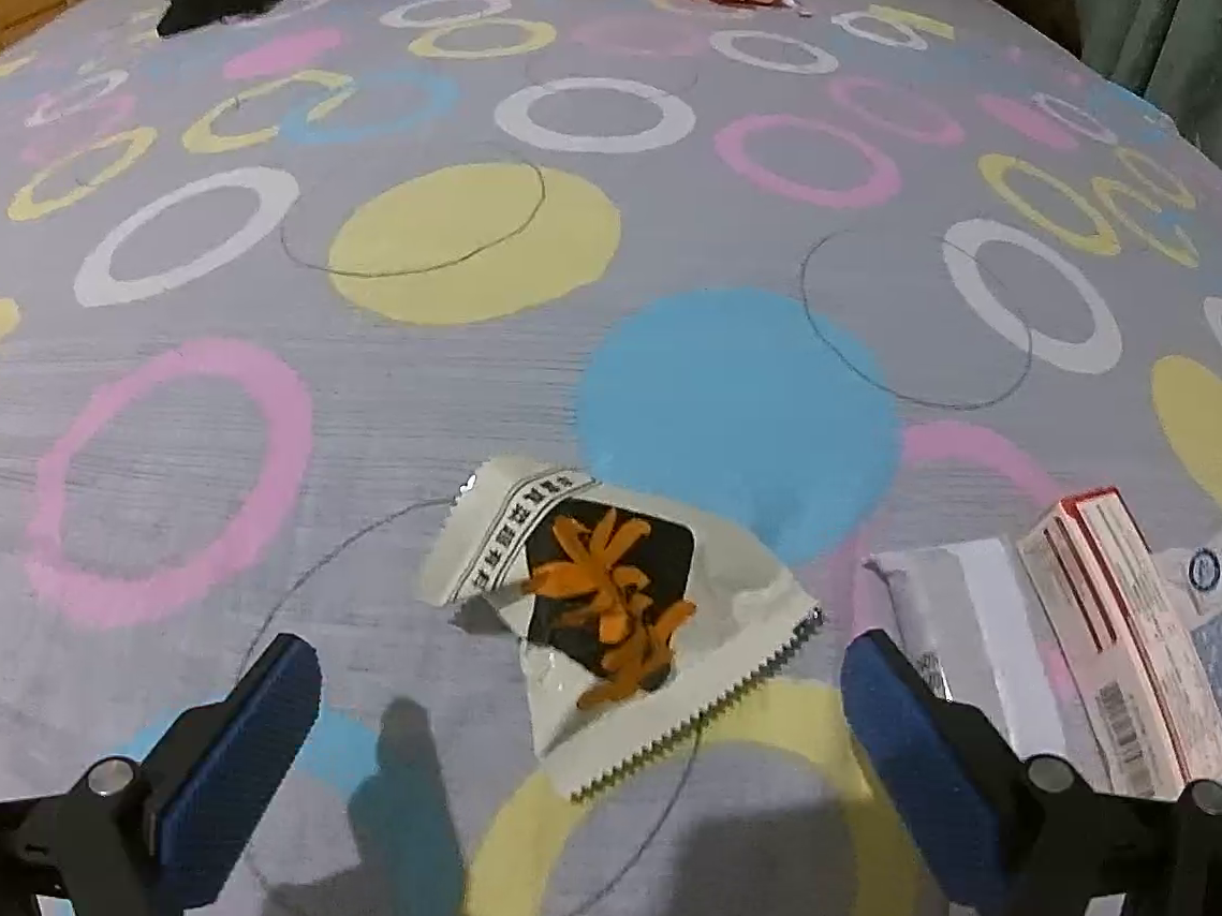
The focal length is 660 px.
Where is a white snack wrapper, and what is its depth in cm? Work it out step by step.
Pixel: (696, 610)
Endpoints: (515, 457), (702, 716)
Size in the image = sqrt((702 - 515)^2 + (716 - 457)^2) = 319 px
Physical size ≈ 7.1 cm
Distance = focal length * physical size / size in the image = 660 * 7.1 / 319 = 14.7 cm
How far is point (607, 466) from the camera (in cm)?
17.6
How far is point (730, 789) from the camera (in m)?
0.13
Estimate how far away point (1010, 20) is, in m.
0.72
